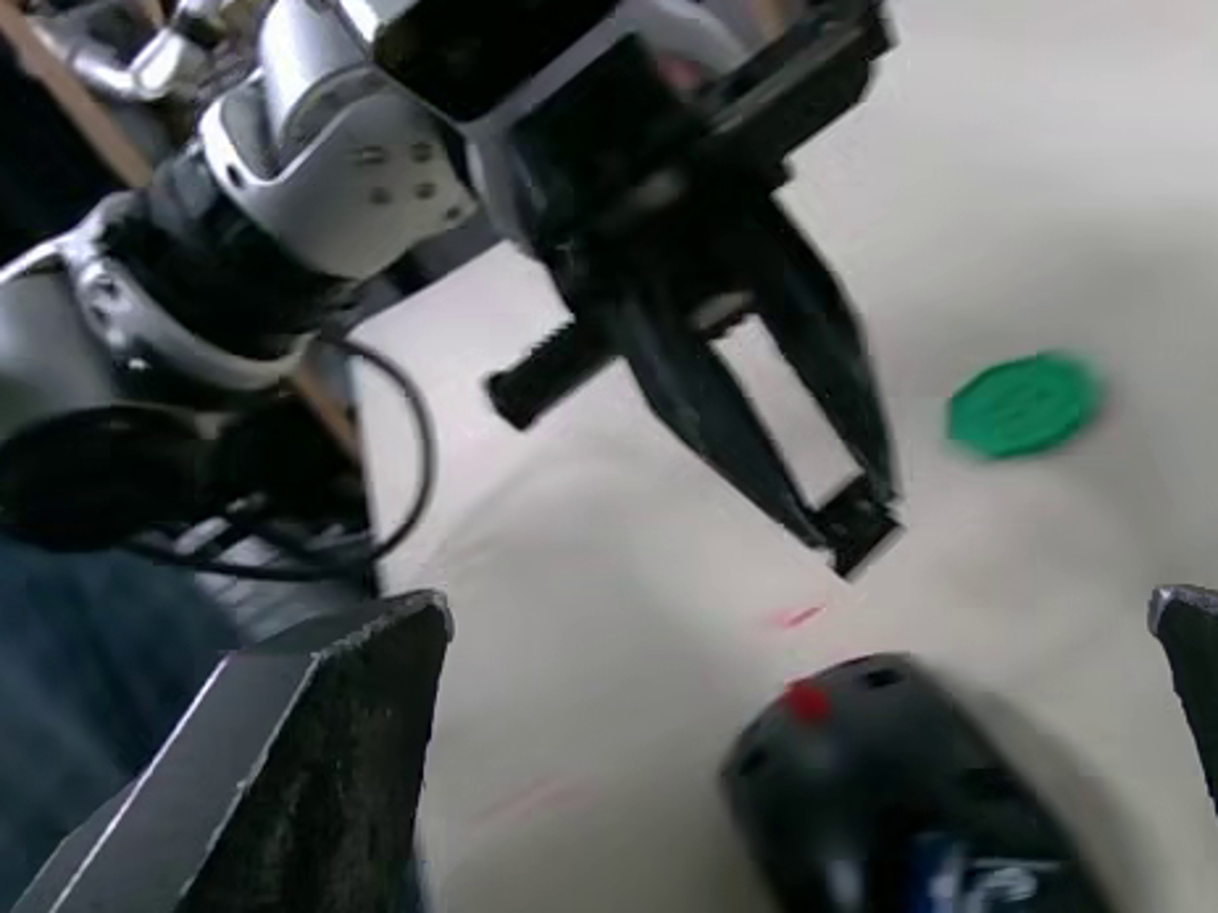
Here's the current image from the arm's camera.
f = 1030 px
(1) How wide is the green dish at (1016, 403) where the fingers would close on it? Tell me briefly.
Solution: 4.8cm
(2) What distance is the green dish at (1016, 403) from the camera at? Tell me briefly.
Solution: Somewhere near 31.7cm.
